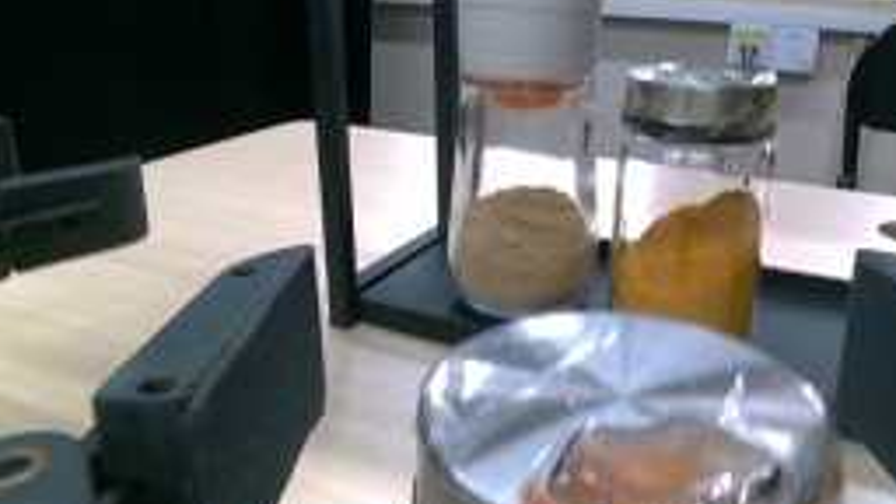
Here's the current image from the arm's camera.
Printed on a clear overhead transparency and flipped over, which side of the white lid @ <526, 12> would the silver lid @ <687, 103> show up on, right or left?
=> left
Which of the white lid @ <526, 12> or the silver lid @ <687, 103> does not have the other one to its right, from the camera's view?
=> the silver lid
With y pointing up, when moving the mouse from the white lid @ <526, 12> to the silver lid @ <687, 103>, is the vertical offset positive or negative?
=> negative
